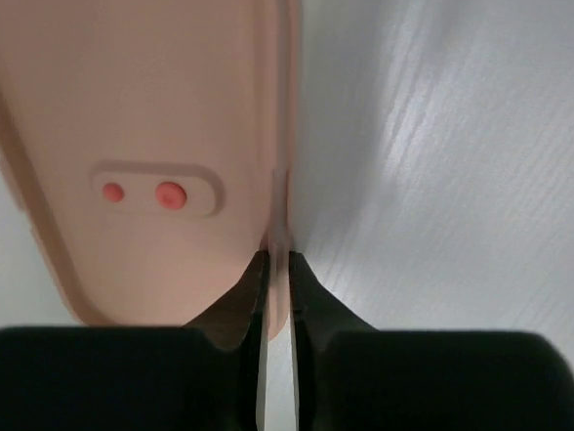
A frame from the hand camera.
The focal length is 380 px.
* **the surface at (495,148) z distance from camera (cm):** 12
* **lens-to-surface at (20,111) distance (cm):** 13
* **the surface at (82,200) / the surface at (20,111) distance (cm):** 4
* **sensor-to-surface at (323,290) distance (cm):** 10
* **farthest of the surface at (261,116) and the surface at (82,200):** surface at (82,200)
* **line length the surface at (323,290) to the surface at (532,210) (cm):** 8
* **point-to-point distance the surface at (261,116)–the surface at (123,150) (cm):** 5
